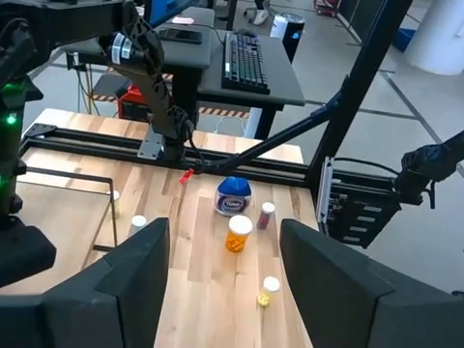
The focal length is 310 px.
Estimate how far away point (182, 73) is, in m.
0.96
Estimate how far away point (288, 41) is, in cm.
164.4
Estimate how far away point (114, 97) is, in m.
2.00
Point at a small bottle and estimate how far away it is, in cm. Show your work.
Pixel: (271, 285)
Endpoints: (261, 305), (275, 278)
Size in pixels = √((275 − 261)² + (305 − 278)²) = 30 px
Real size ≈ 5.5 cm
Depth = focal length × real size ÷ size in pixels = 310 × 5.5 ÷ 30 = 56.8 cm
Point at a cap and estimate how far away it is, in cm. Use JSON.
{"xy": [241, 225], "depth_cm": 59.7}
